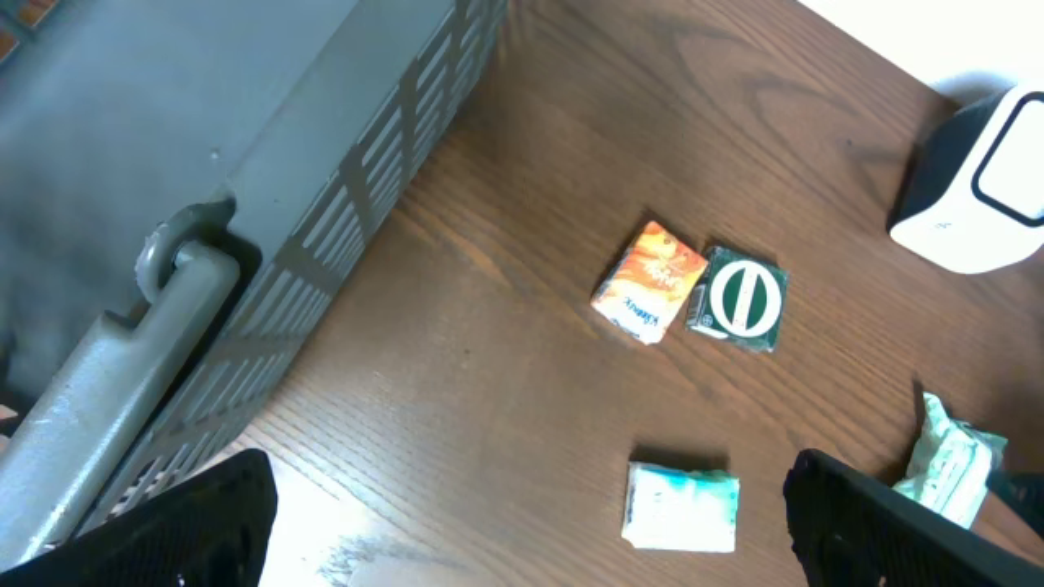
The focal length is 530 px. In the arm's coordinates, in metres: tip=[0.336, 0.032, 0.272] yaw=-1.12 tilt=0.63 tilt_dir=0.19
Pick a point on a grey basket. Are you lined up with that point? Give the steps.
Grey basket: at (343, 132)
Where the gripper would land if lowered vertically: (447, 403)
Error right in the image ≈ -0.048 m
Error up in the image ≈ 0.100 m
Image right, in the arm's axes = (cos(yaw), sin(yaw)) = (cos(-1.12), sin(-1.12)) = (0.436, -0.900)
Image up, in the arm's axes = (-sin(yaw), cos(yaw)) = (0.900, 0.436)
Move = error right × image right + error up × image up = -0.048 × (0.436, -0.900) + 0.100 × (0.900, 0.436) = (0.069, 0.087) m
Target = tip + move = (0.336, 0.032) + (0.069, 0.087) = (0.405, 0.119) m
Distance to move = √(0.069² + 0.087²) = 0.111 m
Lined up (within 0.02 m)? 0.111 ≥ 0.02, so no
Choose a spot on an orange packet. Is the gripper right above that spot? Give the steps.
Orange packet: at (643, 292)
Where the gripper would land if lowered vertically: (447, 403)
Error right in the image ≈ 0.131 m
Error up in the image ≈ 0.078 m
Image right, in the arm's axes = (cos(yaw), sin(yaw)) = (cos(-1.12), sin(-1.12)) = (0.436, -0.900)
Image up, in the arm's axes = (-sin(yaw), cos(yaw)) = (0.900, 0.436)
Move = error right × image right + error up × image up = 0.131 × (0.436, -0.900) + 0.078 × (0.900, 0.436) = (0.127, -0.084) m
Target = tip + move = (0.336, 0.032) + (0.127, -0.084) = (0.463, -0.052) m
Distance to move = √(0.127² + (-0.084)²) = 0.152 m
Lined up (within 0.02 m)? 0.152 ≥ 0.02, so no
